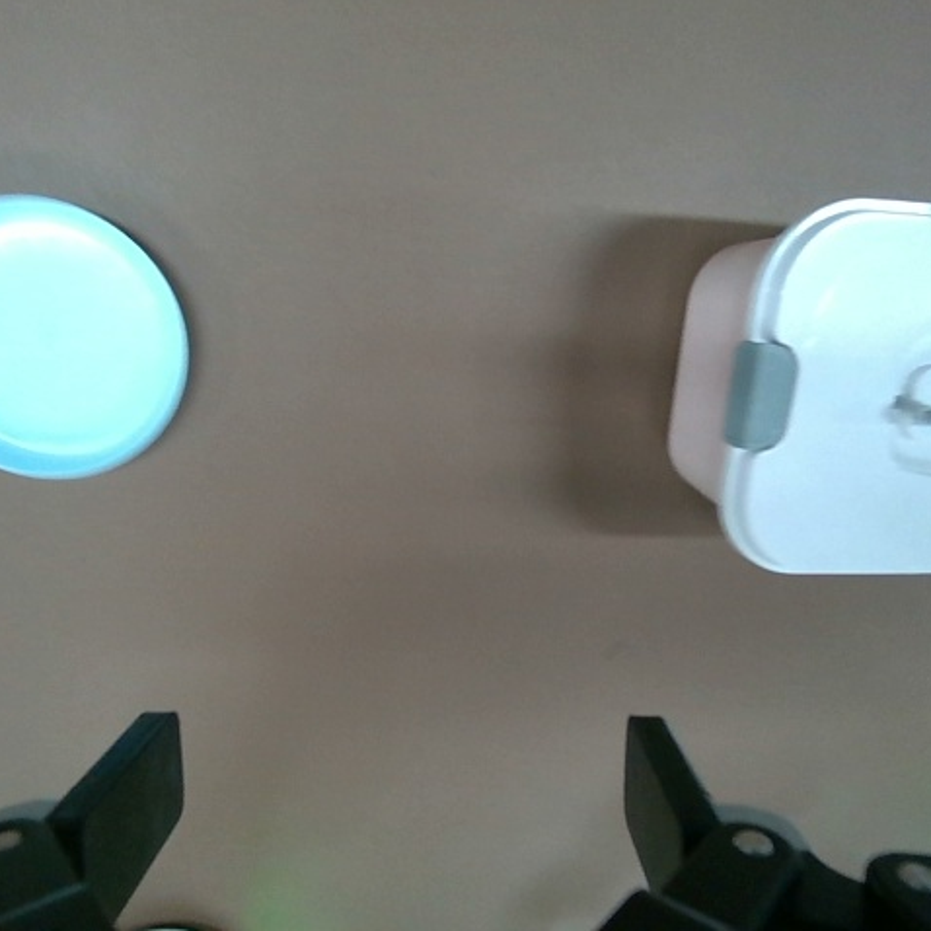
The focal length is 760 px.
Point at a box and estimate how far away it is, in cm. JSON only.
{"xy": [893, 386], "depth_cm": 47.1}
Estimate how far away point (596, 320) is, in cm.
58.3
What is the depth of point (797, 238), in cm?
43.9
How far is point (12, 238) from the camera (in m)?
0.488
